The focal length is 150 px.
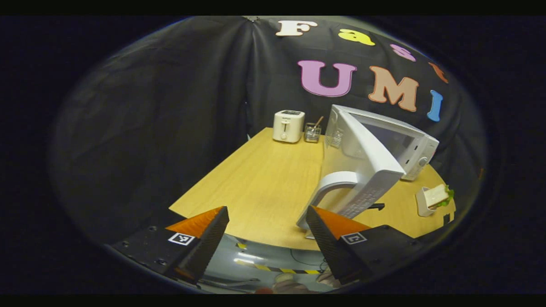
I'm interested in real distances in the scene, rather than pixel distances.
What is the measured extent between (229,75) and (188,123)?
37.2cm

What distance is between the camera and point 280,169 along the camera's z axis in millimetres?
460

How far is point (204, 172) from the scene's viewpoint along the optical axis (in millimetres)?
620

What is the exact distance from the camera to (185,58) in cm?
35.5

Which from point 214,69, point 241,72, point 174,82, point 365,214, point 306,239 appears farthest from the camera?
point 241,72

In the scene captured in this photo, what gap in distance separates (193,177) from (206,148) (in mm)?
161

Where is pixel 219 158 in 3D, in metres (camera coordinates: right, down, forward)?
(-0.278, 0.028, 0.715)

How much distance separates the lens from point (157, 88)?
1.021 ft

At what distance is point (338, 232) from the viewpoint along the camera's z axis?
0.282ft

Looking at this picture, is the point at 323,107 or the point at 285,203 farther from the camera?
the point at 323,107

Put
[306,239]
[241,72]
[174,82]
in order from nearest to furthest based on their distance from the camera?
[306,239] < [174,82] < [241,72]

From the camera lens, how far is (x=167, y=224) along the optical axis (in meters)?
0.425

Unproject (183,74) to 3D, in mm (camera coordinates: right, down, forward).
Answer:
(-323, -336, 383)

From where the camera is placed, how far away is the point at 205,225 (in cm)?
9.3

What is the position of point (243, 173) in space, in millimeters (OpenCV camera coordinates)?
(-89, 67, 427)

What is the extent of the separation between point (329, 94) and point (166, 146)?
2.694 feet

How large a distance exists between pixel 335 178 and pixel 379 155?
5.2cm

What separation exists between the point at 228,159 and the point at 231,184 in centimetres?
15.0

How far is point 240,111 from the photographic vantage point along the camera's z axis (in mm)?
811

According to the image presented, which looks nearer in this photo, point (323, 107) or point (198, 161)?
point (198, 161)

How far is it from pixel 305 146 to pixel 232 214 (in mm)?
480

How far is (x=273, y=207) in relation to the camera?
1.016 feet

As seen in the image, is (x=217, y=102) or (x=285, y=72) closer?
(x=217, y=102)
